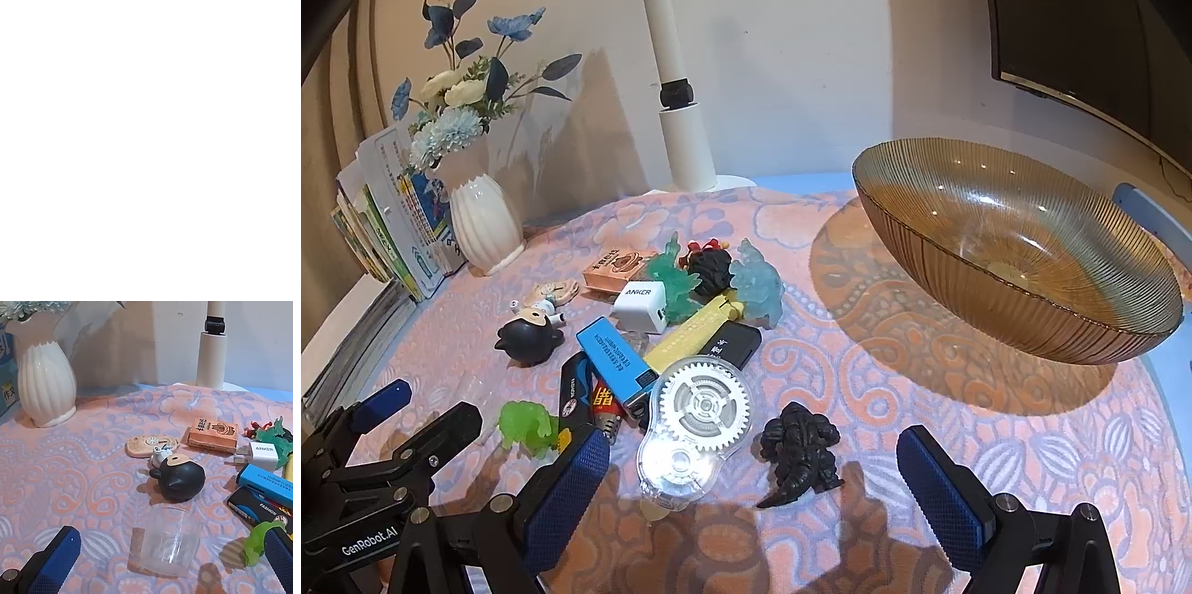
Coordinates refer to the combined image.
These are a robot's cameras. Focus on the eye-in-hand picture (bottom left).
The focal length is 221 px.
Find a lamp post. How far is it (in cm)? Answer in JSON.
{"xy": [214, 343], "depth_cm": 31.2}
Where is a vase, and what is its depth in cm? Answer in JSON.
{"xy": [46, 383], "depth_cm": 24.6}
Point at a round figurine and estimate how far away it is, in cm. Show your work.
Position in the image: (180, 478)
Opposite edges: (166, 458), (193, 497)
Apparent size = √((193 − 166)² + (497 − 458)²) = 47 px
Actual size ≈ 3.9 cm
Depth = focal length × actual size ÷ apparent size = 221 × 3.9 ÷ 47 = 18.3 cm
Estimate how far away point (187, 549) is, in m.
0.151
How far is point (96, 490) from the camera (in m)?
0.194
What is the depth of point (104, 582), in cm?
13.0
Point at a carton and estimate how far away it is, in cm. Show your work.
Position in the image: (212, 435)
Opposite edges: (188, 430), (237, 439)
Apparent size = √((237 − 188)² + (439 − 430)²) = 50 px
Actual size ≈ 5.5 cm
Depth = focal length × actual size ÷ apparent size = 221 × 5.5 ÷ 50 = 24.3 cm
